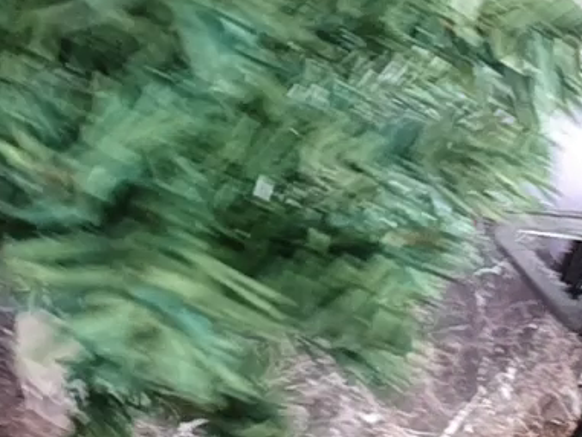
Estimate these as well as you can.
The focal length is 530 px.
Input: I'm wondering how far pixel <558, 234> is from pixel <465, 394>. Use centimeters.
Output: 27.3 cm
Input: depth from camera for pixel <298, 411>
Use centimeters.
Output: 38.3 cm
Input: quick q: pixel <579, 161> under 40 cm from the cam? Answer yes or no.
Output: no
